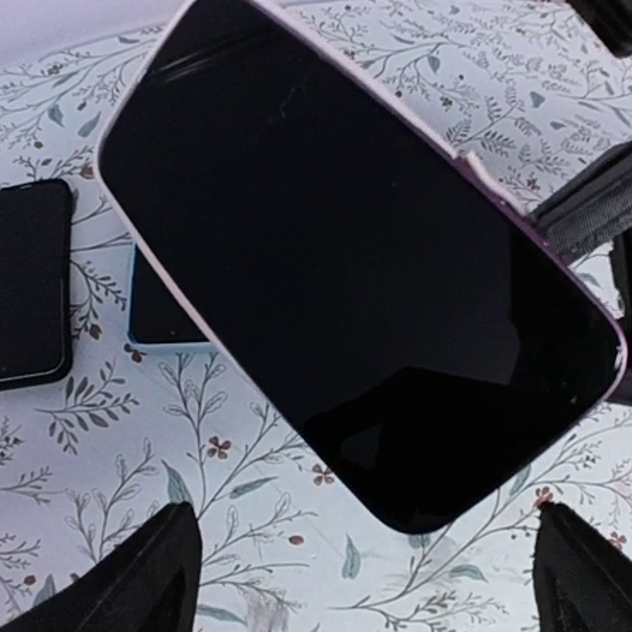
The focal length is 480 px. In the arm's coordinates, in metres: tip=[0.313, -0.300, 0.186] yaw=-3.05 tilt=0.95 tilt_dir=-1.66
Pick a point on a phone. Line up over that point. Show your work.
Phone: at (19, 299)
Where the gripper would land: (292, 524)
Offset right in the image ≈ -0.186 m
Offset up in the image ≈ 0.115 m
Image right, in the arm's axes = (cos(yaw), sin(yaw)) = (cos(-3.05), sin(-3.05)) = (-0.996, -0.091)
Image up, in the arm's axes = (-sin(yaw), cos(yaw)) = (0.091, -0.996)
Move = offset right × image right + offset up × image up = -0.186 × (-0.996, -0.091) + 0.115 × (0.091, -0.996) = (0.196, -0.098) m
Goal = tip + move = (0.313, -0.300) + (0.196, -0.098) = (0.509, -0.398) m
Distance to move = √(0.196² + (-0.098)²) = 0.219 m
Lined up before the move (within 0.02 m)? 0.219 ≥ 0.02, so no
